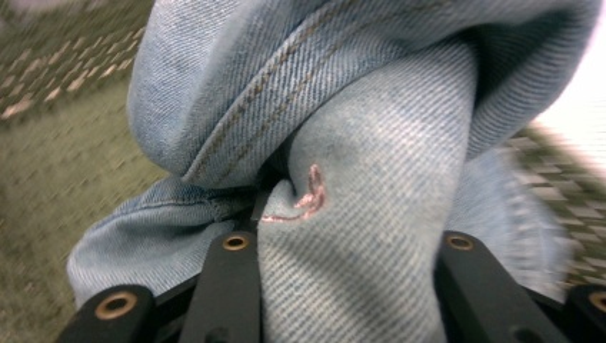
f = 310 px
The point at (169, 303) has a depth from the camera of seven centimetres.
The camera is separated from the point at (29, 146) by twenty-four centimetres.
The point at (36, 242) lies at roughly twenty-one centimetres from the camera.
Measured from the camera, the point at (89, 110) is twenty-six centimetres away.
